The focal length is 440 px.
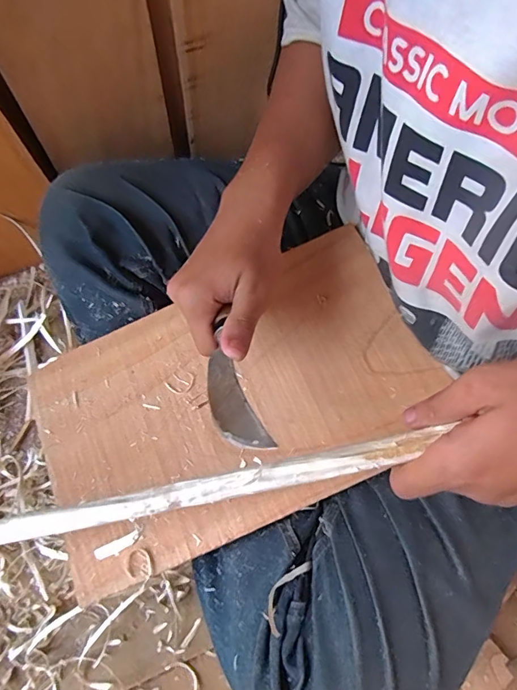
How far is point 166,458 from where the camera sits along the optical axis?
358 mm

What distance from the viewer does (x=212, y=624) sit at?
1.147 feet

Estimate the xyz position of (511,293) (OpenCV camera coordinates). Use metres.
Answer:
(0.140, -0.029, 0.246)

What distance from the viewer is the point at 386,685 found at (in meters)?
0.277

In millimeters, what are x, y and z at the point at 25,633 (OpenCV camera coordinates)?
(-249, 308, 475)

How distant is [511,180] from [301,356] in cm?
19.8

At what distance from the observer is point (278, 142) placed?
33.1cm

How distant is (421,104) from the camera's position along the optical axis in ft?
0.769

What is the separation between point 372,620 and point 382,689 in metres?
0.036

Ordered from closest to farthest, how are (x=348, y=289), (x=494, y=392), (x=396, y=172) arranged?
1. (x=494, y=392)
2. (x=396, y=172)
3. (x=348, y=289)

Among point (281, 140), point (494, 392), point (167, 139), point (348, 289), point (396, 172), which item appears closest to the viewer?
point (494, 392)

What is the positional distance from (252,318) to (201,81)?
0.295 meters

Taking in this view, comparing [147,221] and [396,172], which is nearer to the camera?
[396,172]

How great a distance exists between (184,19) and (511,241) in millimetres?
335

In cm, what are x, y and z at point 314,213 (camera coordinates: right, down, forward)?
(5.6, -13.3, 44.9)

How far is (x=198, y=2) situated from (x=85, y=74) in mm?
114

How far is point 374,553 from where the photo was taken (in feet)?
1.045

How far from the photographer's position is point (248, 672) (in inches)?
12.10

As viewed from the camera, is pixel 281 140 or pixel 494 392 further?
pixel 281 140

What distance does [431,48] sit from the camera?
220mm

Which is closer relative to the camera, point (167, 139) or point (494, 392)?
point (494, 392)

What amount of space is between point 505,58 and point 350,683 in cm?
34.6

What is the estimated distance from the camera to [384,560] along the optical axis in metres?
0.316
